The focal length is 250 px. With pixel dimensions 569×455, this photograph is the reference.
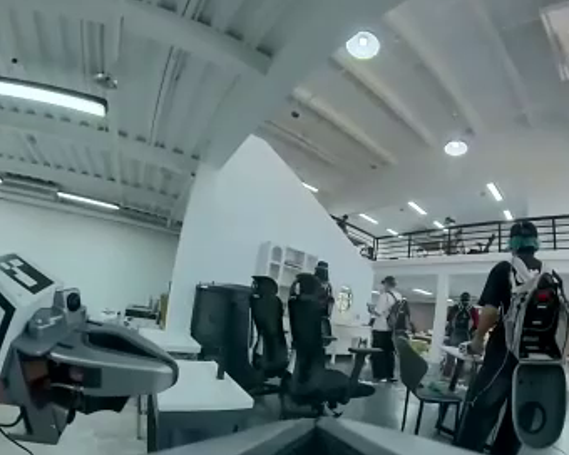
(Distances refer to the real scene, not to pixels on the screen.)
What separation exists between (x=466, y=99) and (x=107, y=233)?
7.510 meters

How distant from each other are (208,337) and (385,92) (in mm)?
5599

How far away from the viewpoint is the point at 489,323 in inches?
41.02

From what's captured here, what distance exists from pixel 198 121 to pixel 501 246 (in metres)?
6.158

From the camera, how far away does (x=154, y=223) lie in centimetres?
498.1

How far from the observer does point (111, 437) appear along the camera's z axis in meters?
1.303

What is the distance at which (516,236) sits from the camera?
1130mm

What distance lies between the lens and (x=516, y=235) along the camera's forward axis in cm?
113.6

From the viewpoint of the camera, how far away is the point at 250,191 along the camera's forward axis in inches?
150.44

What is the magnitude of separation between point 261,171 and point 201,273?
6.539 feet

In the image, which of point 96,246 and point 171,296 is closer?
point 171,296

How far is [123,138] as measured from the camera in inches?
111.63

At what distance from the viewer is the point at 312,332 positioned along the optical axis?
4.673 feet

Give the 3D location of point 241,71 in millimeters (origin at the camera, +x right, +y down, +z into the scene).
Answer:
(-304, -1079, 1708)

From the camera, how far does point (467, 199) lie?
5.638m

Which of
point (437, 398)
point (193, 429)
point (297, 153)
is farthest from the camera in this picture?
point (297, 153)

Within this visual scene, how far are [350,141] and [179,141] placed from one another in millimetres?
4700

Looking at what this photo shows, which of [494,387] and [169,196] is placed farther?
[169,196]

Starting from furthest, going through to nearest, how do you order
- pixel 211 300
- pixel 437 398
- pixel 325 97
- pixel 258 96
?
pixel 325 97, pixel 211 300, pixel 258 96, pixel 437 398

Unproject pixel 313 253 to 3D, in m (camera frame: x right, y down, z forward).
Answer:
(0.506, 0.443, 4.401)

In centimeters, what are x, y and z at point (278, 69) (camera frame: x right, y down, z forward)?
(-5.5, -101.0, 158.0)

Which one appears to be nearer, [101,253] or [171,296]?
[171,296]

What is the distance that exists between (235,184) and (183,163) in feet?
2.518
